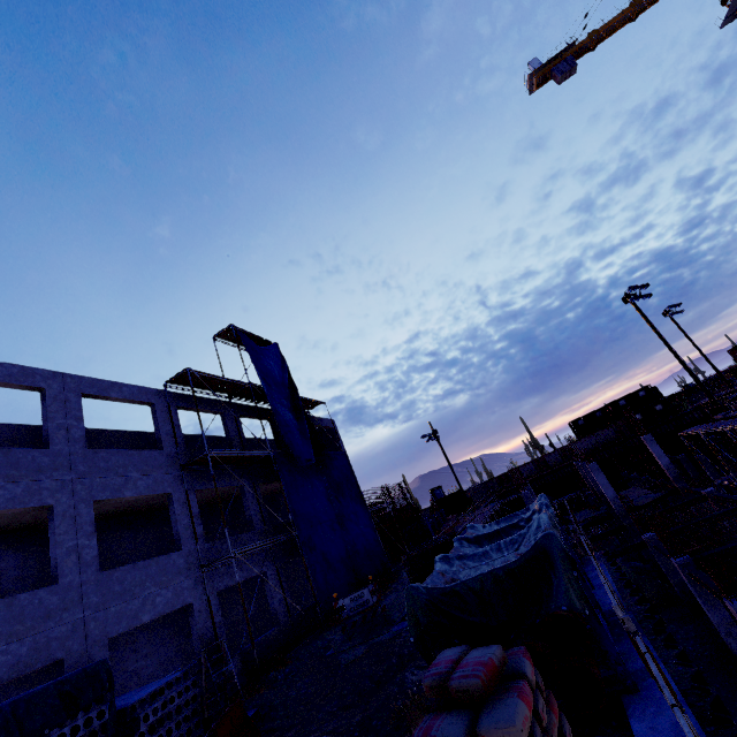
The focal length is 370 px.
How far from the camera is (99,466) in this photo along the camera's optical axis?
12.7m

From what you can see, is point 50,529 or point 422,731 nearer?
point 422,731

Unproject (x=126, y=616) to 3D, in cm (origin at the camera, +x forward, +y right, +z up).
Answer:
(1111, -731, -748)

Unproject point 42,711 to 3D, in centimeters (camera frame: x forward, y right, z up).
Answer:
(575, -510, -535)

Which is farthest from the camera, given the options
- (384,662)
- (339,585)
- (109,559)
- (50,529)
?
(339,585)

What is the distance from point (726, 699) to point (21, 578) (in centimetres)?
2605

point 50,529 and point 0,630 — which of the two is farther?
point 50,529

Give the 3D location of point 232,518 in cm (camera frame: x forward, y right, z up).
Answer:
(2162, -801, -882)

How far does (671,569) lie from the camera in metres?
19.1

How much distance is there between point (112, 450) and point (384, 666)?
11.4 meters

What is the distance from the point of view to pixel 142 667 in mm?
14234

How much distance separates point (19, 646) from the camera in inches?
351

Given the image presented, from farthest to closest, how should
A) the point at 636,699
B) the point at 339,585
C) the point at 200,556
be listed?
the point at 339,585 → the point at 200,556 → the point at 636,699

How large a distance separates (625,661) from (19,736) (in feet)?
28.4

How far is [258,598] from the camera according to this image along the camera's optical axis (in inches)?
804

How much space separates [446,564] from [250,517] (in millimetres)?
13222

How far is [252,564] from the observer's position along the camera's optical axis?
1612 cm

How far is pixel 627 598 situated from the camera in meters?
6.78

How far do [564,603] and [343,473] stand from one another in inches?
792

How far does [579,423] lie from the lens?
193 feet

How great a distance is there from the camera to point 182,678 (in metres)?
7.83

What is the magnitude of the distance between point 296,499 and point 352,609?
700 cm

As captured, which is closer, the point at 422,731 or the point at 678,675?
the point at 422,731
